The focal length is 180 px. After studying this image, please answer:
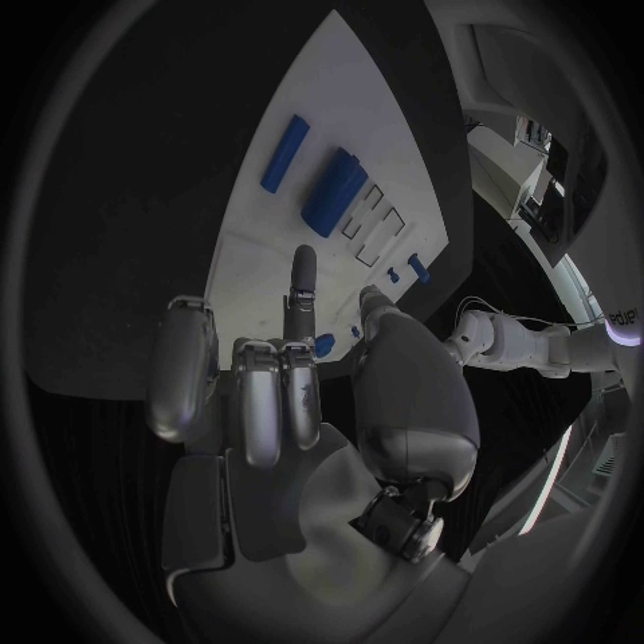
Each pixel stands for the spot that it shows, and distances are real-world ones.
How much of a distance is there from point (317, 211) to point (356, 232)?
0.220ft

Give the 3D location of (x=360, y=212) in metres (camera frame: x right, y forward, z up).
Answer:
(0.045, 0.176, 0.093)

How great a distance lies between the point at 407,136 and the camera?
14.0 cm

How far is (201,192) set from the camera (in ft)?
0.366

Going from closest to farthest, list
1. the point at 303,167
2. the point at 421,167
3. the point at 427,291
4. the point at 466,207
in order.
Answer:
1. the point at 303,167
2. the point at 421,167
3. the point at 466,207
4. the point at 427,291

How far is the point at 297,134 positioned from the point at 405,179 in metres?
0.149

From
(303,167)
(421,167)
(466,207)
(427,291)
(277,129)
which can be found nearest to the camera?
(277,129)

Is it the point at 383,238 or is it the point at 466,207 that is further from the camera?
the point at 466,207

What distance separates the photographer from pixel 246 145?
4.06 inches

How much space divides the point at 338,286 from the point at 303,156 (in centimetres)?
15.9

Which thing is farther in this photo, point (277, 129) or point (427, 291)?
point (427, 291)

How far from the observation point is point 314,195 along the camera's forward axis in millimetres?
137

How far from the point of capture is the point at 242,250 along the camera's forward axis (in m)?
0.149

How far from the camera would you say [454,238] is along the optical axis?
0.324m

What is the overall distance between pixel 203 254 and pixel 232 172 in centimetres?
7.1

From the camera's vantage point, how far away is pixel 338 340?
1.293 feet

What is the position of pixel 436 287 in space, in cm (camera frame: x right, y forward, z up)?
(35.7, 47.0, 8.3)

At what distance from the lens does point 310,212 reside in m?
0.142

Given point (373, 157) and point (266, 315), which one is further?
point (266, 315)

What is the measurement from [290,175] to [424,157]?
171 mm

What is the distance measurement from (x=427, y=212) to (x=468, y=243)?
0.287 meters

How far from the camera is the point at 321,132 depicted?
4.53 inches

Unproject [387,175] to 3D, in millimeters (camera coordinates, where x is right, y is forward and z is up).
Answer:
(76, 166, 130)
